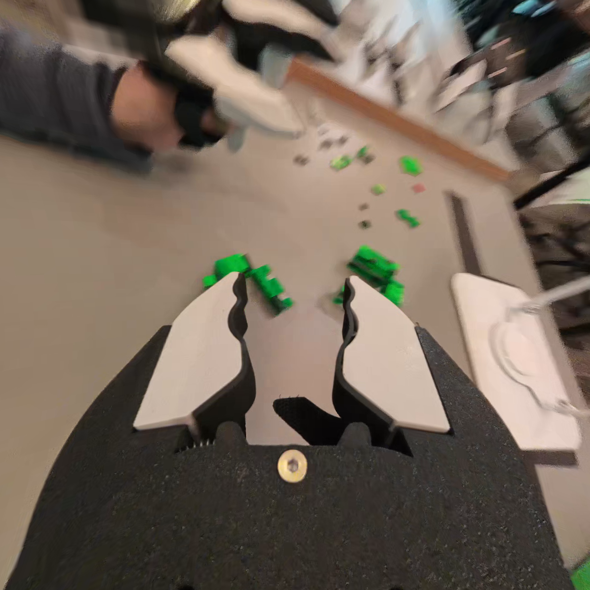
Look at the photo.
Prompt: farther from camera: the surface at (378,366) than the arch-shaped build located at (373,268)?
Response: no

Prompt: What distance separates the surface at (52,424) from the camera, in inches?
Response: 6.3

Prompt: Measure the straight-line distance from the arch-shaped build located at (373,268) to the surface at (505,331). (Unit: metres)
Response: 0.229

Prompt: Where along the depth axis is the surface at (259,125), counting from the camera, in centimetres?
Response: 16.0

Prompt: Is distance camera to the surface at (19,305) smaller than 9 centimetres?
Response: no

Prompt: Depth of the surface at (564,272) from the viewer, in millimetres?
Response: 1942

